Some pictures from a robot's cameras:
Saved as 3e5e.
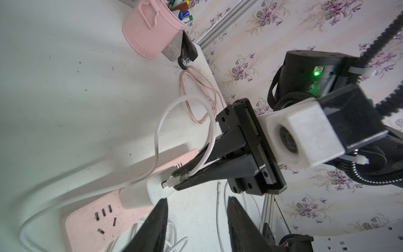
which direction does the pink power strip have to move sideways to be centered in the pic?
right
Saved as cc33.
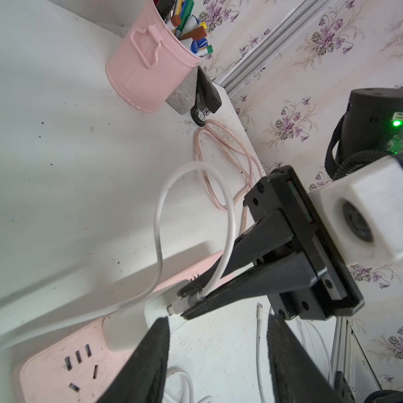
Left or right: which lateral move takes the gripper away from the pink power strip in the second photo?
right
